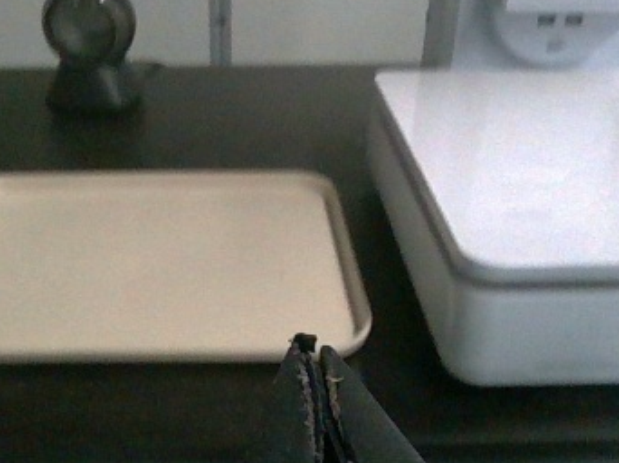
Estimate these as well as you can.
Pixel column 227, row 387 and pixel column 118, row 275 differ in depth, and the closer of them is pixel column 227, row 387.
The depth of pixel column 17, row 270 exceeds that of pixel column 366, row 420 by 399 mm.
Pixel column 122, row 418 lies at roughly 378 mm from the camera.
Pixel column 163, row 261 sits 497 mm from the camera.
